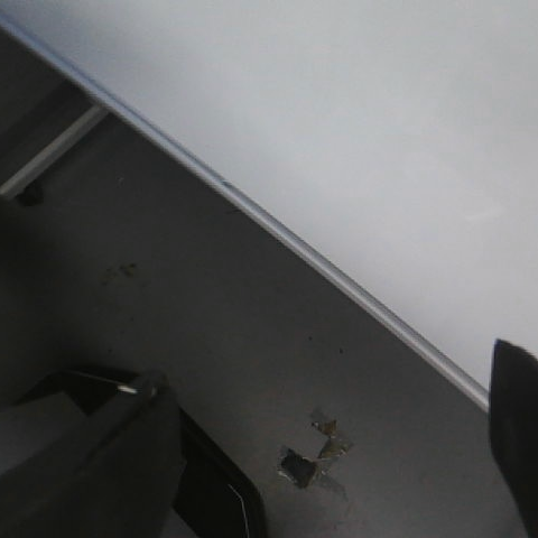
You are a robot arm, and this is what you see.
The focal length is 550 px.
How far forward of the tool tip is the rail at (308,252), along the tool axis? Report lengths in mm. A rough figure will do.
352

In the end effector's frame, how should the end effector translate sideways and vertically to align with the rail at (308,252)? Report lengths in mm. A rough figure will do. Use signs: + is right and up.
(-22, -95)

